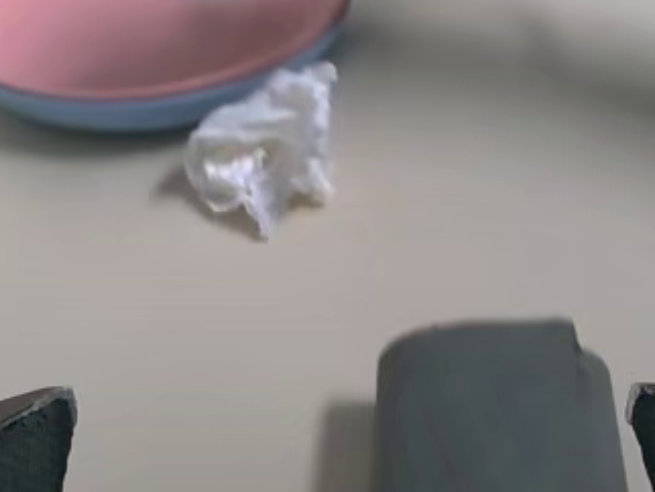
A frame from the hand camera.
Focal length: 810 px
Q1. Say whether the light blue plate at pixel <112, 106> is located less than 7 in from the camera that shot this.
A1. no

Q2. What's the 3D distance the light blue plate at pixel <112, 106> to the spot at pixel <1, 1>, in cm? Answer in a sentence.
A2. The real-world distance between the light blue plate at pixel <112, 106> and the spot at pixel <1, 1> is approximately 13.8 cm.

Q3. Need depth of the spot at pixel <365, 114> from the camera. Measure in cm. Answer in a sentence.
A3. From where the picture was taken, the spot at pixel <365, 114> is about 34.3 cm away.

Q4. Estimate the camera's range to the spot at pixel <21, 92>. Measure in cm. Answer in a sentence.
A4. From where the picture was taken, the spot at pixel <21, 92> is about 31.9 cm away.

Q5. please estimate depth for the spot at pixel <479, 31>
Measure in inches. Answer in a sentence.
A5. The estimated depth of the spot at pixel <479, 31> from the camera is 15.4 in.

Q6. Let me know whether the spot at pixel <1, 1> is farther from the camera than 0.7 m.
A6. no

